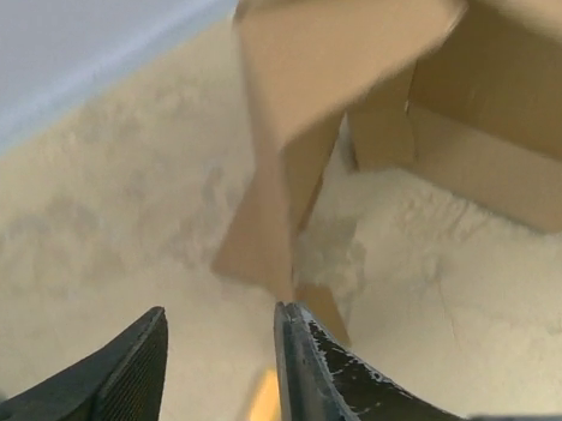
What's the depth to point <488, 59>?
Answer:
Around 40.2 cm.
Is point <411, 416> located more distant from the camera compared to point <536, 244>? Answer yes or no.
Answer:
no
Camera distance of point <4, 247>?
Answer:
Somewhere near 43.5 cm.
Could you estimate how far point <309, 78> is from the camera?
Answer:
That's 15.4 cm.
